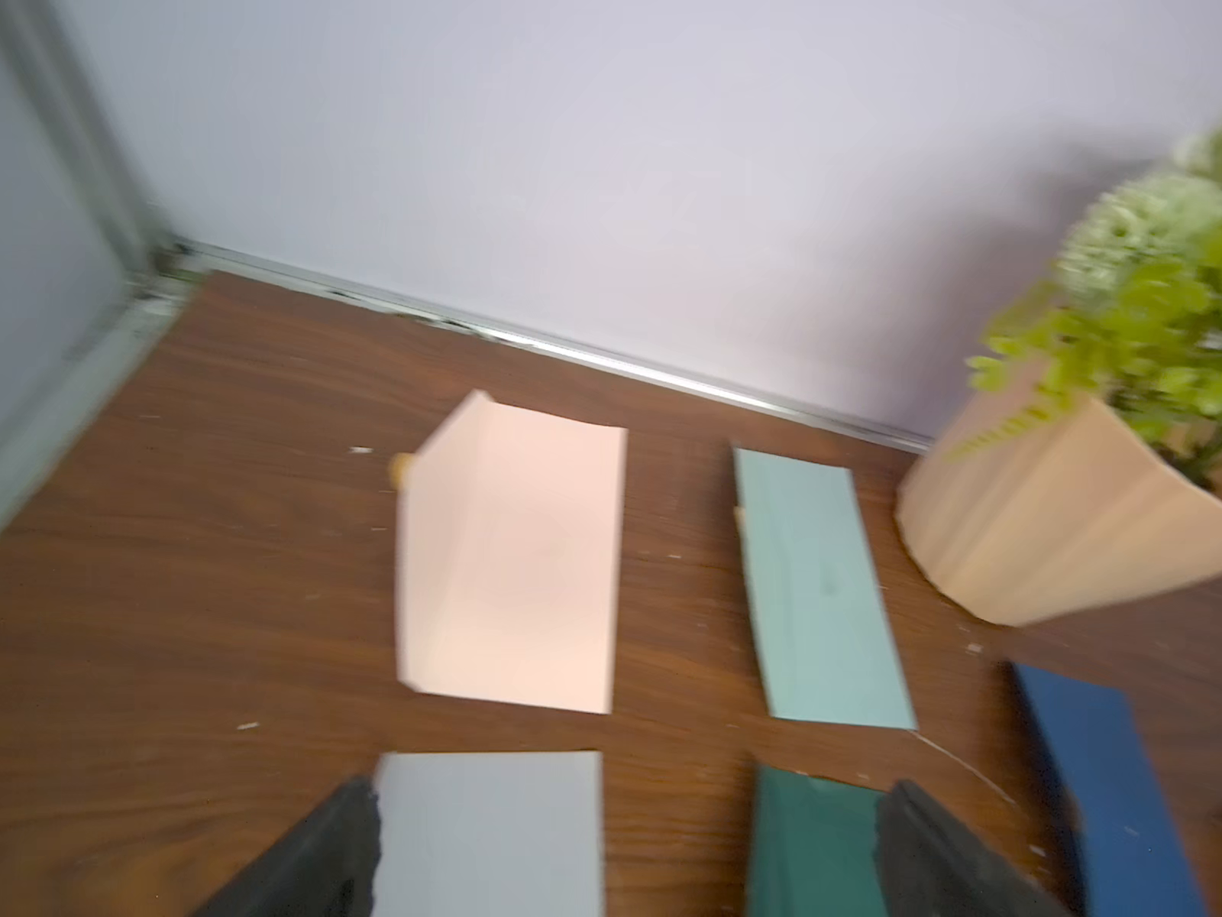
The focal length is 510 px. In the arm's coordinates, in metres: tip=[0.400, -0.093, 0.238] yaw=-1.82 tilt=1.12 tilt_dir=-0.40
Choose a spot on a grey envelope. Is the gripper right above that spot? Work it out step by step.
Grey envelope: pixel (488, 834)
Going straight down, the gripper lands at: (501, 858)
Error right in the image ~ -0.009 m
Error up in the image ~ 0.010 m
Image right, in the arm's axes = (cos(yaw), sin(yaw)) = (cos(-1.82), sin(-1.82)) = (-0.247, -0.969)
Image up, in the arm's axes = (-sin(yaw), cos(yaw)) = (0.969, -0.247)
Move = error right * image right + error up * image up = -0.009 * (-0.247, -0.969) + 0.010 * (0.969, -0.247) = (0.012, 0.006) m
New position = tip + move = (0.400, -0.093) + (0.012, 0.006) = (0.412, -0.087) m
Length of the move = sqrt(0.012**2 + 0.006**2) = 0.013 m
Lined up (within 0.02 m)? 0.013 < 0.02, so yes
